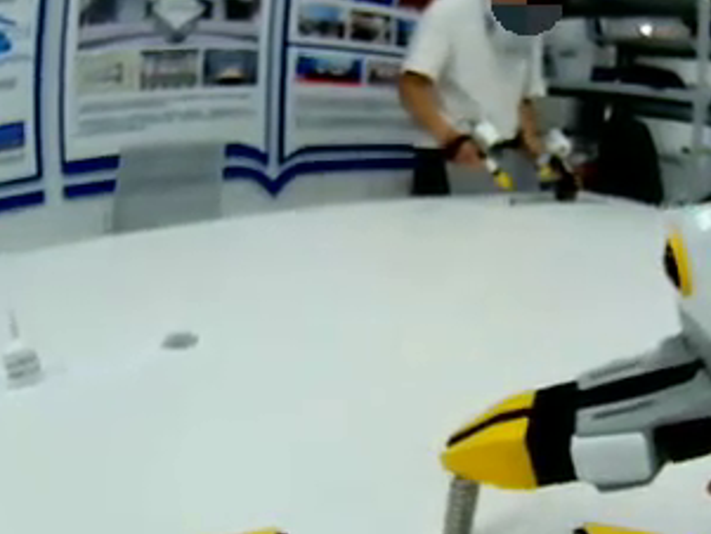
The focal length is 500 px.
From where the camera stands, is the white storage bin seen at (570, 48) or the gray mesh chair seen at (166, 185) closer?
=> The gray mesh chair.
